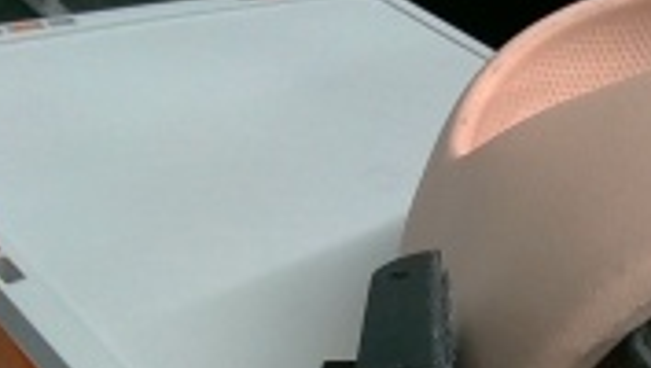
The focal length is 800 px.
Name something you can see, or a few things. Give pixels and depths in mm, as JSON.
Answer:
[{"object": "rack", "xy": [159, 174], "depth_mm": 246}]

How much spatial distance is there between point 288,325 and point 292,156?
3.13 inches

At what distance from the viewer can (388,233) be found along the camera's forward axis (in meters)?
0.24

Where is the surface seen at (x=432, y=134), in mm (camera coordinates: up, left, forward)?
(18, -40, 296)

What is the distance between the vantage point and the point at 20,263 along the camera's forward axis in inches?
8.01

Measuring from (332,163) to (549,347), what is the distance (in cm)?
19.2

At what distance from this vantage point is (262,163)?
0.26 meters

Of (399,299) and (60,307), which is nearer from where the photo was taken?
(399,299)

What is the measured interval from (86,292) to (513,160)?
0.12 metres

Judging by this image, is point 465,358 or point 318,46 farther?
point 318,46

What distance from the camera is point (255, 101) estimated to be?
0.958 feet

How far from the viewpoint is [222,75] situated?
0.30 metres

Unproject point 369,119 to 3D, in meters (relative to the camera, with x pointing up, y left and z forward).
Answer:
(0.023, -0.017, 0.298)

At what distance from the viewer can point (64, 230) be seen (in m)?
0.22

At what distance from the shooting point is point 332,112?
0.972ft

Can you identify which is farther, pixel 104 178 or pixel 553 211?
pixel 104 178

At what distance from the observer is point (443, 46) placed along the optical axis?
14.39 inches

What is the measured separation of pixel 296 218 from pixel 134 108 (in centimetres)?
7.1
